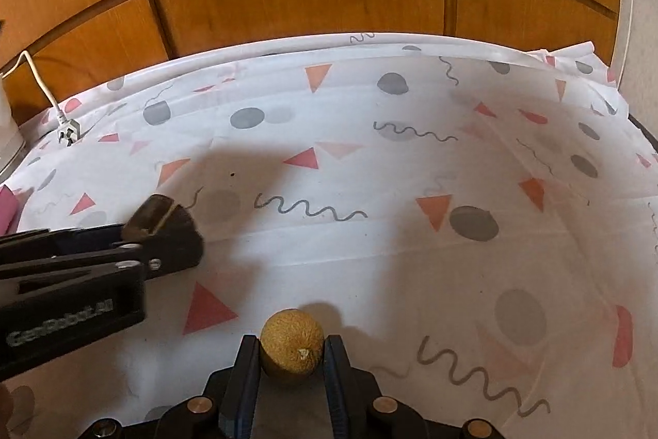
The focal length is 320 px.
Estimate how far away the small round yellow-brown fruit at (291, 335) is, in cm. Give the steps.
True size ≈ 2.8 cm
Edges: (291, 309), (291, 383)
Size in the image = 383 - 309 = 74 px
Depth = focal length · true size / size in the image = 320 · 2.8 / 74 = 12.1 cm
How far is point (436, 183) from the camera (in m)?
0.184
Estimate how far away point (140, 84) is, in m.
0.359
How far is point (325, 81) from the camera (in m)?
0.262
